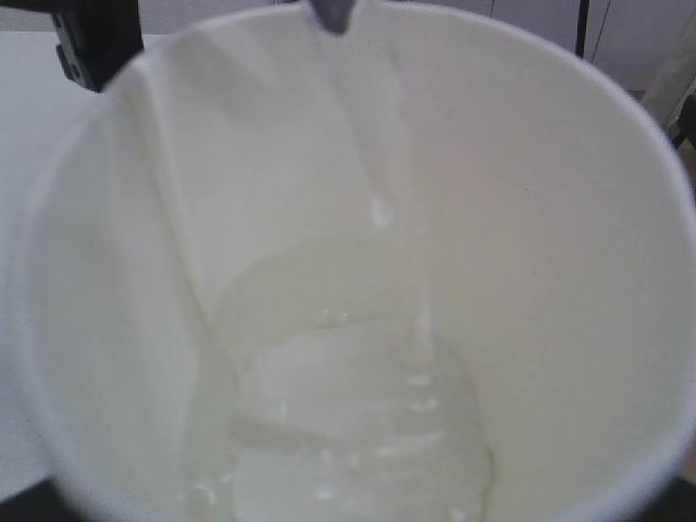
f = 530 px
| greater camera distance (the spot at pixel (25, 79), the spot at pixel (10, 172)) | the spot at pixel (25, 79) |
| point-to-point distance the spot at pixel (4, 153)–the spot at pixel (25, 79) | 11.6 cm |
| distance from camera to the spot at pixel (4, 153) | 35.5 cm |
